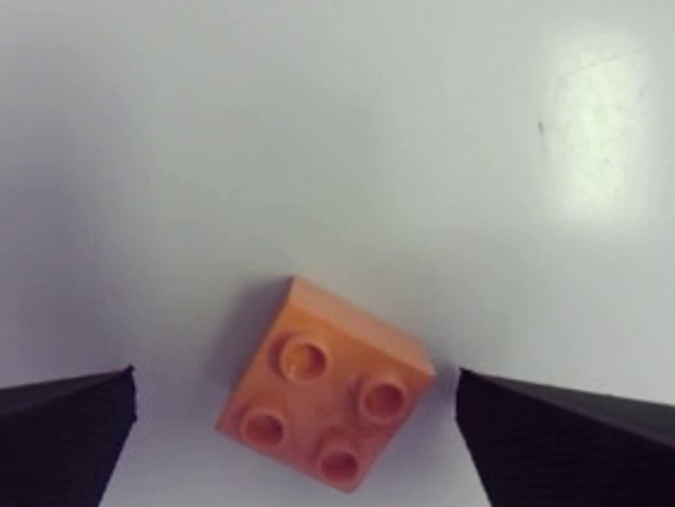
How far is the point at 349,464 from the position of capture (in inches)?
4.04

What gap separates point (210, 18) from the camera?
0.104 meters

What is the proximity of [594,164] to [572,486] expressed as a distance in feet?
0.236

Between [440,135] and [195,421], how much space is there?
8.4cm

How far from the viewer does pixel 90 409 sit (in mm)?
84

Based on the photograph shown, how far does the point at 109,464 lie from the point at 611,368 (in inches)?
4.49

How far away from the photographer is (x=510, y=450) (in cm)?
8.5

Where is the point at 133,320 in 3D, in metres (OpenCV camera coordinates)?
(-0.046, 0.015, 0.116)

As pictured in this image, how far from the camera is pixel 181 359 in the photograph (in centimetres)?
11.8

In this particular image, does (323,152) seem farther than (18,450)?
Yes

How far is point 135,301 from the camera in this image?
0.115 metres

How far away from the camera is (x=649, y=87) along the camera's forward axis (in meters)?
0.108

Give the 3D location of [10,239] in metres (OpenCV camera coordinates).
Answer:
(-0.076, -0.003, 0.112)

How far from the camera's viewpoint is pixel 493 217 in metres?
0.113

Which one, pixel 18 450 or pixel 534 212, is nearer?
pixel 18 450

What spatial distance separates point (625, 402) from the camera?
69 millimetres

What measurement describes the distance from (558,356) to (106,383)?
0.320ft

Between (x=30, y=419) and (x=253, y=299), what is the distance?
0.189 feet

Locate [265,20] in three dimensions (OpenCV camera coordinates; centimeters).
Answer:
(-1.4, -4.8, 10.4)

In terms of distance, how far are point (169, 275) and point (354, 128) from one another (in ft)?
0.164
